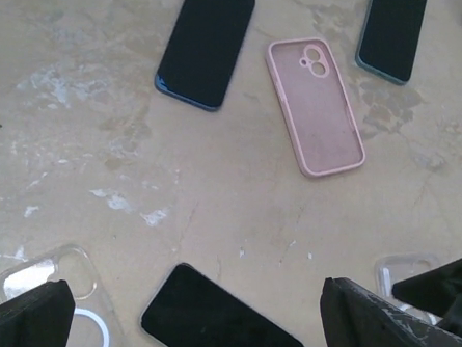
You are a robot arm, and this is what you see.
Looking at this picture, how long is the pink case at x=317, y=110? Report lengths in centimeters. Tell me briefly.
=> Along its longest axis, the pink case at x=317, y=110 measures 15.4 centimeters.
Kindly provide the distance between the pink case at x=317, y=110 and the phone at x=216, y=332. Report lengths in centimeters. Tell me briefly.
=> As the crow flies, the pink case at x=317, y=110 to the phone at x=216, y=332 is 25.4 centimeters.
What's the camera depth reading for the phone at x=216, y=332? Report lengths in centimeters. Tell me briefly.
=> Measured from the camera, the phone at x=216, y=332 is 39.2 centimeters away.
What is the distance between the camera and the pink case at x=317, y=110? Report lengths in centimeters. Tell me briefly.
=> Measured from the camera, the pink case at x=317, y=110 is 47.6 centimeters away.
